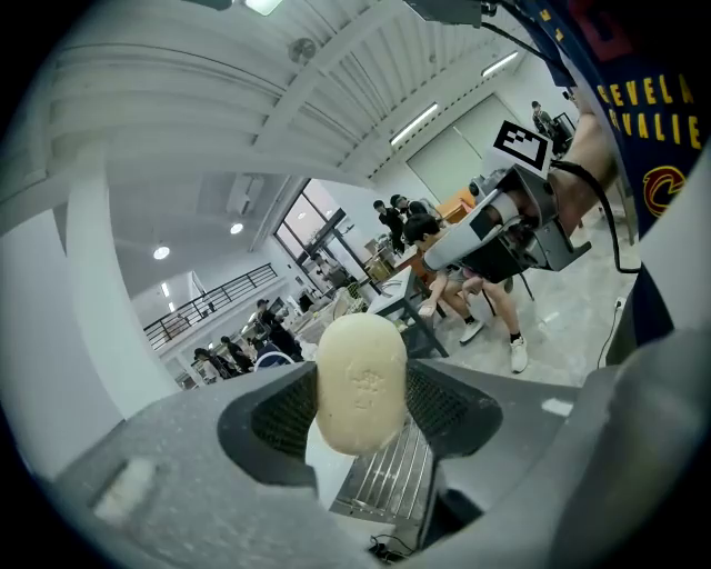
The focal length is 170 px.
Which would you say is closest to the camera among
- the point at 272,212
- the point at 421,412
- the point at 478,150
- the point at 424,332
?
the point at 421,412

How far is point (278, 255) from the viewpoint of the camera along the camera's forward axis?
270.23 inches

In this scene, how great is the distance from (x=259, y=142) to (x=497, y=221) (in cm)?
214.7

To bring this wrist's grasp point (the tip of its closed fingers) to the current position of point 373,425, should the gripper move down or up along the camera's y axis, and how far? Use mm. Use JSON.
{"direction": "down", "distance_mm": 27}

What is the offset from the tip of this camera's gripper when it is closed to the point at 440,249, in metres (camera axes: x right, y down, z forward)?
(0.078, -0.086, 0.054)

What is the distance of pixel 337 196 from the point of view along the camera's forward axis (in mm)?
5004

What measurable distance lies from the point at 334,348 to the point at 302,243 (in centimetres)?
706.4

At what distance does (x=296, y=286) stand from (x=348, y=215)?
12.703 feet

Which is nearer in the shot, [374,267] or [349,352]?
[349,352]

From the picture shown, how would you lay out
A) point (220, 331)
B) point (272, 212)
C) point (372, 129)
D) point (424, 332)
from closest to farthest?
point (424, 332) → point (372, 129) → point (220, 331) → point (272, 212)

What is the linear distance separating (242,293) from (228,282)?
71.7 cm

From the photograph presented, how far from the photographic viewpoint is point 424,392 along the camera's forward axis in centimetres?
7.0

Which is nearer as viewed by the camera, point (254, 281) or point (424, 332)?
point (424, 332)

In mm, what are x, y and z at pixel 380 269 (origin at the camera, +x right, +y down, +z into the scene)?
(674, -348, 4993)

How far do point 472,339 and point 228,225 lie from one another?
24.811ft

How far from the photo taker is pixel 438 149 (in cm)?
361.5

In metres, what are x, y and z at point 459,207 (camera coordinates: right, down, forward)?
(2.264, -1.653, 3.251)

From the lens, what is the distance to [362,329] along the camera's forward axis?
87 mm

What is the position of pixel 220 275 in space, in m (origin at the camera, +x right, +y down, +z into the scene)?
(-5.313, -0.231, 5.436)

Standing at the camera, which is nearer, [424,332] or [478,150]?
[424,332]

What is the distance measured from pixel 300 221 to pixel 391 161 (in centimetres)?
401.8

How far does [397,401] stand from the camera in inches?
3.19

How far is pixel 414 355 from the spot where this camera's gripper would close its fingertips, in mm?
1668

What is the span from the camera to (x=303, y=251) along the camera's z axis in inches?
262.08

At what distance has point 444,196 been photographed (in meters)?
4.066

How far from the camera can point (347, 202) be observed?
16.349ft

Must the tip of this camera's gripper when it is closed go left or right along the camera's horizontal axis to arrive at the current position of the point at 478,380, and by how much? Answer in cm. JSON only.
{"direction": "right", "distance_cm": 4.0}
